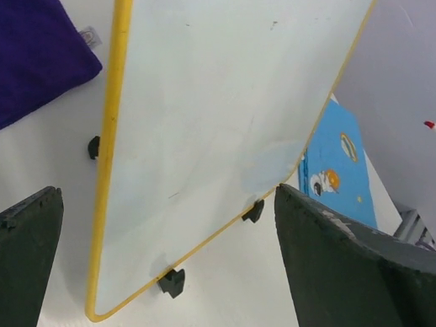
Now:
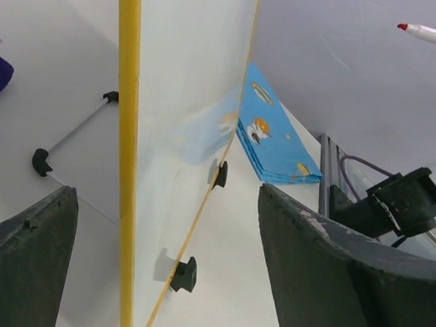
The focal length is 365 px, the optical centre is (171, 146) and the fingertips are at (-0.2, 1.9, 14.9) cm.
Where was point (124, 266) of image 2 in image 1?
[93, 247]
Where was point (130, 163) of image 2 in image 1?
[107, 162]
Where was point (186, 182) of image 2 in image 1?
[196, 198]
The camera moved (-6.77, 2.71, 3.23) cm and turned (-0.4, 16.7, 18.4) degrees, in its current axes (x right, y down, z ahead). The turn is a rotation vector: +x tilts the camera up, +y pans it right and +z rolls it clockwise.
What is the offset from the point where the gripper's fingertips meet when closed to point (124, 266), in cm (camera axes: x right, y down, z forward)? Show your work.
Same point in image 1: (93, 247)
Lens distortion: small
Corrected for the turn = (93, 247) rotated by (0.4, -16.7, -18.4) degrees = (14, 293)
Disparity in x = 14 - 124 = -110 px
Pixels from centre = 14 - 171 = -157 px
Depth = (focal length * move right - pixels from centre * move ahead) / disparity = (365 * (-6.77) - (-157) * 3.23) / (-110) = (-2471.05 - (-507.11)) / (-110) = -1963.94 / (-110) = 17.9 cm
Right of the camera = (x - centre x) * depth / focal length = (124 - 171) * 17.9 / 365 = -2.3 cm
Down from the camera = (y - centre y) * depth / focal length = (266 - 146) * 17.9 / 365 = 5.9 cm
Offset = (right, down, depth) - fingertips = (-2.3, 5.9, 17.9) - (-0.2, 1.9, 14.9) = (-2.1, 4.0, 3.0) cm
If I closed now, would that point be between the fingertips? no
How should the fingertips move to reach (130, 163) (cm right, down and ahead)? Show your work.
Same point in image 1: (107, 162)
Lens distortion: small
Corrected for the turn = (107, 162) rotated by (0.4, -16.7, -18.4) degrees = (-1, 200)
Disparity in x = -1 - 130 = -131 px
Pixels from centre = -1 - 171 = -172 px
Depth = (focal length * move right - pixels from centre * move ahead) / disparity = (365 * (-6.77) - (-172) * 3.23) / (-131) = (-2471.05 - (-555.56)) / (-131) = -1915.49 / (-131) = 14.6 cm
Right of the camera = (x - centre x) * depth / focal length = (130 - 171) * 14.6 / 365 = -1.6 cm
Down from the camera = (y - centre y) * depth / focal length = (163 - 146) * 14.6 / 365 = 0.7 cm
Offset = (right, down, depth) - fingertips = (-1.6, 0.7, 14.6) - (-0.2, 1.9, 14.9) = (-1.4, -1.2, -0.3) cm
If I closed now, would that point be between the fingertips? maybe
